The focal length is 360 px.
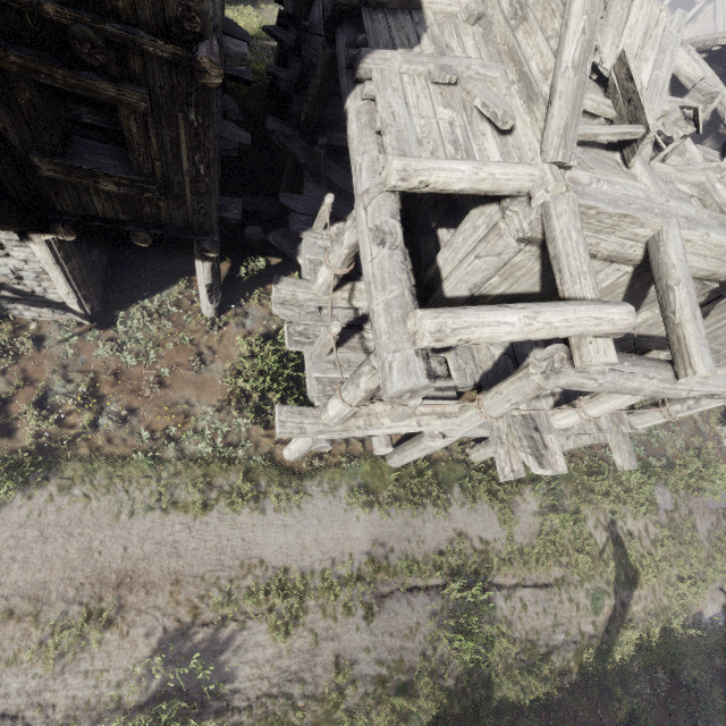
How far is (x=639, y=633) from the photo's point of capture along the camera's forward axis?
8.99 meters

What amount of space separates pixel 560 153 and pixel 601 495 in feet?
31.3

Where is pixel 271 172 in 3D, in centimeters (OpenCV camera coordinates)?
(-269, -559, 1068)

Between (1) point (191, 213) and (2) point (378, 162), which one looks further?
(1) point (191, 213)

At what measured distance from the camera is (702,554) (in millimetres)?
11008

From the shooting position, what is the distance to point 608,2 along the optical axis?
22.2 ft

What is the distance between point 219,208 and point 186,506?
5389mm

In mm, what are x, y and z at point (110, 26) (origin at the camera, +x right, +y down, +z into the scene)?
(-2324, -3096, 3342)

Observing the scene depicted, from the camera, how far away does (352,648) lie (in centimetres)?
678

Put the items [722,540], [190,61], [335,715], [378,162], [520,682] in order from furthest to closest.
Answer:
[722,540] > [520,682] > [335,715] > [378,162] > [190,61]

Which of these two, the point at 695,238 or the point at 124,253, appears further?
the point at 124,253

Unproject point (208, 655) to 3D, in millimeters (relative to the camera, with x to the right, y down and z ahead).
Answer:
(-2576, 4860, 6039)

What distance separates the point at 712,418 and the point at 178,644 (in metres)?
18.5

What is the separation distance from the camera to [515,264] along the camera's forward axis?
607 centimetres

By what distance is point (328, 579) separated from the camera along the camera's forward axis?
707cm

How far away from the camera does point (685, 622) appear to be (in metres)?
9.81

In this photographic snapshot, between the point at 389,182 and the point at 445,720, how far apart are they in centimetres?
955

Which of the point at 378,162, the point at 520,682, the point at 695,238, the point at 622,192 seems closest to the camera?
the point at 378,162

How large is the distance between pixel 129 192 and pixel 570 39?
20.3ft

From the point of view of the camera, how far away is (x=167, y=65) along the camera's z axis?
3.76 metres

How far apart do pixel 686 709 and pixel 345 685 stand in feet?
30.3

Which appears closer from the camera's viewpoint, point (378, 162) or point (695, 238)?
point (378, 162)

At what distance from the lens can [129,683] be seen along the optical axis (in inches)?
222
